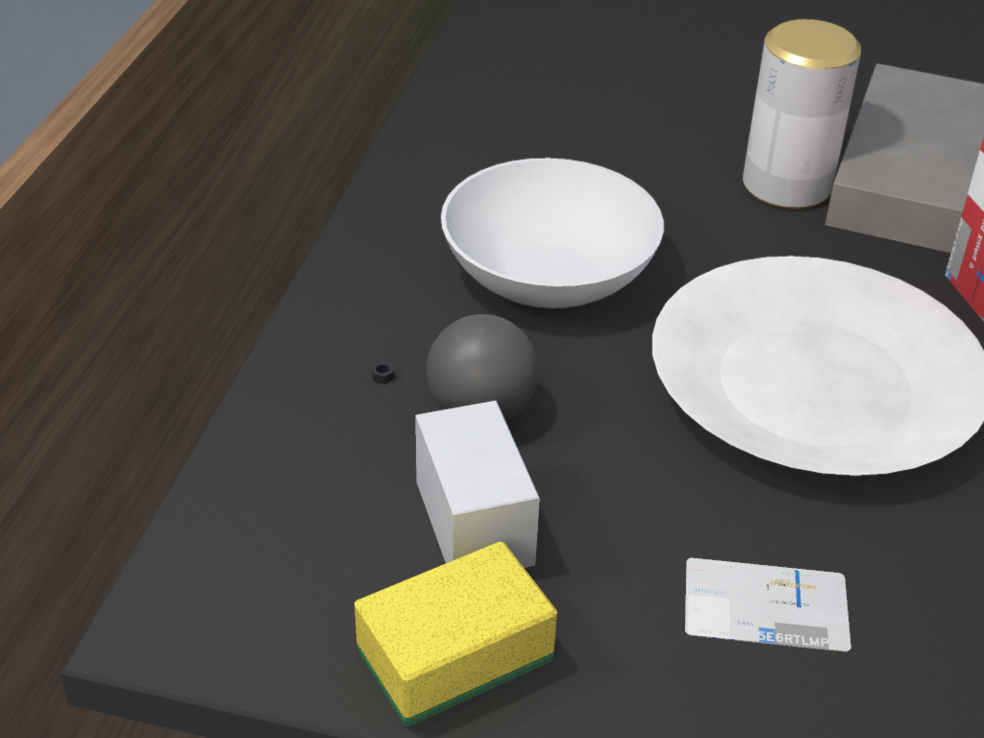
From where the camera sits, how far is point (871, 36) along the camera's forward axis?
127.1 cm

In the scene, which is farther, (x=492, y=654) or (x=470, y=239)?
(x=470, y=239)

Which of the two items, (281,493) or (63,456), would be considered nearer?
(281,493)

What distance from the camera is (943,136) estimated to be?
1.077m

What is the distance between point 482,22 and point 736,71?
22.6 centimetres

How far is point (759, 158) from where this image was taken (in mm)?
1051

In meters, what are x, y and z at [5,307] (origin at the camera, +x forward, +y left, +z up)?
(0.808, 0.269, 0.034)

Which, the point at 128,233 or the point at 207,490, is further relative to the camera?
the point at 128,233

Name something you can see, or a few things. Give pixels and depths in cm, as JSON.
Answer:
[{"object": "can", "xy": [800, 112], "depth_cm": 101.0}, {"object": "box", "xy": [476, 482], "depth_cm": 76.9}]

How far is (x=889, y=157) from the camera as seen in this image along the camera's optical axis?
105.5 cm

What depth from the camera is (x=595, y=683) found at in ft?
2.424

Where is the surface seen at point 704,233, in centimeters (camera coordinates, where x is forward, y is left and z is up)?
(104.1, -15.2, 9.7)

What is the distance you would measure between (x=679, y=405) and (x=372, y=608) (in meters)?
0.242

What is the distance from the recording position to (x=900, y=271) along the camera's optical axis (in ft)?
3.318

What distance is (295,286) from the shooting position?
982 millimetres

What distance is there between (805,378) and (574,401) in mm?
148

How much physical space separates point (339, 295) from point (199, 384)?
0.642ft

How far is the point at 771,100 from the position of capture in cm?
101.8
